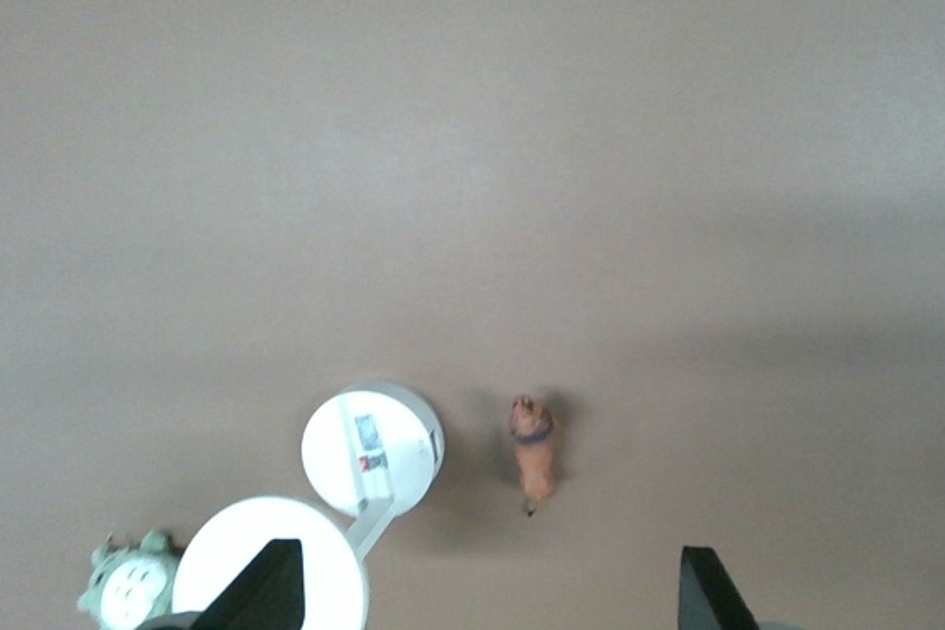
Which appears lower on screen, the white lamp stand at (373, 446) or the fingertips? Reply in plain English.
The fingertips are lower in the picture.
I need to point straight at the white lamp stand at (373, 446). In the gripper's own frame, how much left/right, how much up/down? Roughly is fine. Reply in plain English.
Go 0.13 metres to the left and 0.06 metres down.
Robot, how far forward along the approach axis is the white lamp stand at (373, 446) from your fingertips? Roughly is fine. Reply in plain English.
0.38 metres.
